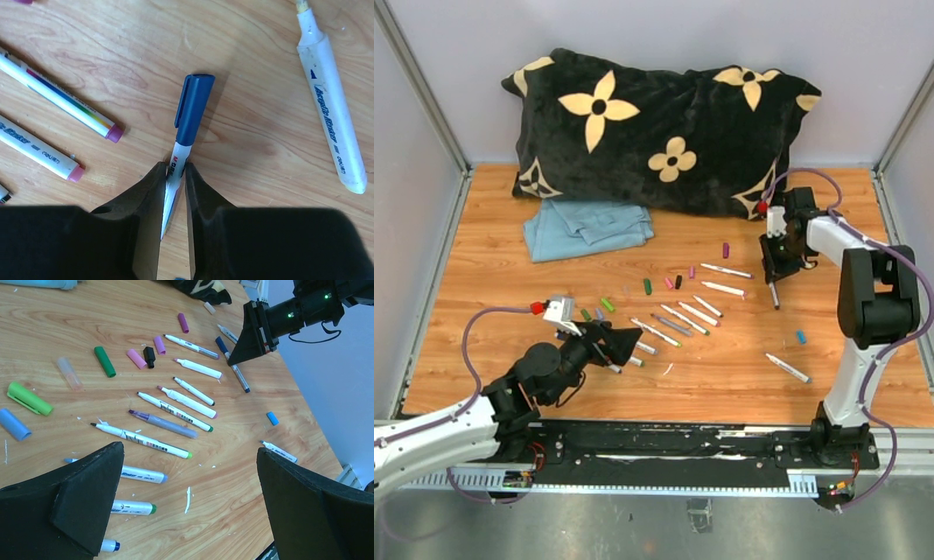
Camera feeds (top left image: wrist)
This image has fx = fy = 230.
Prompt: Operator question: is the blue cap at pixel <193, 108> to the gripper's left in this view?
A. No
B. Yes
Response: A

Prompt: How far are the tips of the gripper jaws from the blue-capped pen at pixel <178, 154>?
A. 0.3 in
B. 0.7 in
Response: B

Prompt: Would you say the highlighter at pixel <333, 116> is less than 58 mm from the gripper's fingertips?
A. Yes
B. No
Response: B

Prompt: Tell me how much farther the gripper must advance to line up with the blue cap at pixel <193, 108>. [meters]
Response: 0.006 m

